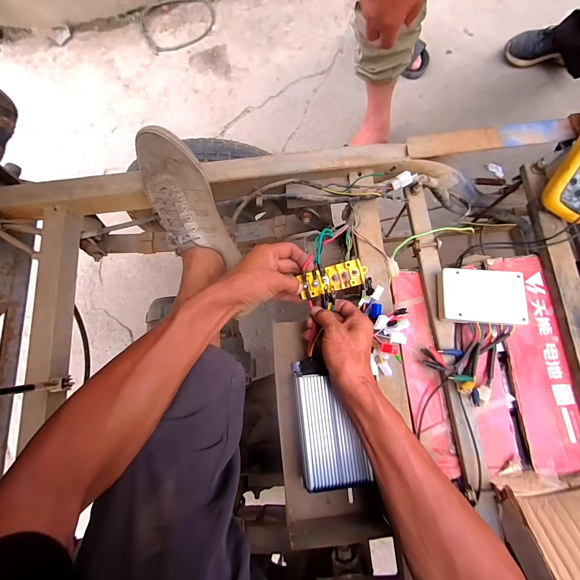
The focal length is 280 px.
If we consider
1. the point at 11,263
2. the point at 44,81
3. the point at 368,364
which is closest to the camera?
the point at 368,364

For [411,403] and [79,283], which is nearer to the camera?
[411,403]

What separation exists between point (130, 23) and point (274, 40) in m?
0.601

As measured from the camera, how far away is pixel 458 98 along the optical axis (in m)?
0.958

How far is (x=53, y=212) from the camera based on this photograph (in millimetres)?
499

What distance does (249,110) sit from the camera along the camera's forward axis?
1017mm

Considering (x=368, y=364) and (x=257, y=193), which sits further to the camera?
(x=257, y=193)

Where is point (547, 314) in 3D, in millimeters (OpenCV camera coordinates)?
(398, 38, 433)

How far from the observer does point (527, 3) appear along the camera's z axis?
0.930 m

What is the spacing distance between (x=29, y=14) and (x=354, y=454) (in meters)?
1.913

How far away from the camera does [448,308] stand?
41.3 centimetres

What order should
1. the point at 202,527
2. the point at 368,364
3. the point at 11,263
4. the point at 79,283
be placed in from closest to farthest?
the point at 202,527, the point at 368,364, the point at 11,263, the point at 79,283

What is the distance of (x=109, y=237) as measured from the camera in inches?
25.23

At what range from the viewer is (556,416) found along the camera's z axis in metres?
0.403

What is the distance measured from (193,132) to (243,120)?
7.63 inches

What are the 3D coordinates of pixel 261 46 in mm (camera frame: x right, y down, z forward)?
(-108, -924, 1064)

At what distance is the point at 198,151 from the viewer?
1.693 ft

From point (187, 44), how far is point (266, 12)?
0.330m

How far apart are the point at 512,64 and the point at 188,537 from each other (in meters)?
1.408

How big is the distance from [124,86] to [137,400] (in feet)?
4.344

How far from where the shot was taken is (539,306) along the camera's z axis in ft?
1.442

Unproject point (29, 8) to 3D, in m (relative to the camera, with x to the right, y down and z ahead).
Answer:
(-1.033, -1.116, 1.113)

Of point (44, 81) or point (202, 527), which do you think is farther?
point (44, 81)
